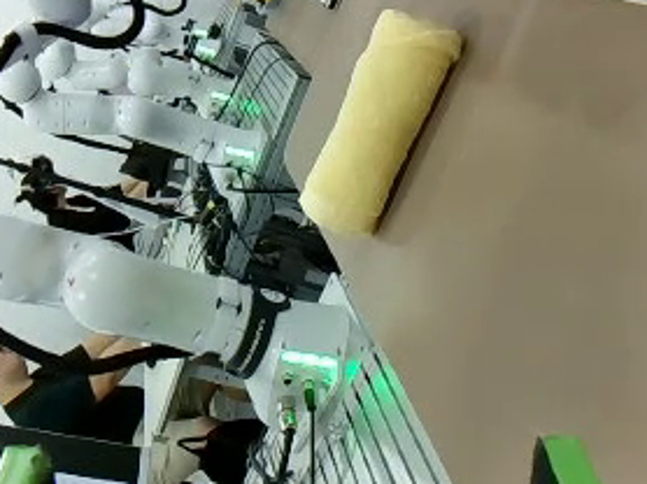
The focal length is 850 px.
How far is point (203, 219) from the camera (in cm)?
259.1
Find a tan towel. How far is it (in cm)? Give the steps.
Location: (406, 61)
Edges: (326, 226), (425, 23)
Apparent size = √((425 - 326)² + (226 - 23)²) = 226 px
Actual size ≈ 20.7 cm
Depth = focal length × actual size / apparent size = 850 × 20.7 / 226 = 77.9 cm
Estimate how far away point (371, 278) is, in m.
0.780
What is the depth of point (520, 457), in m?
0.473
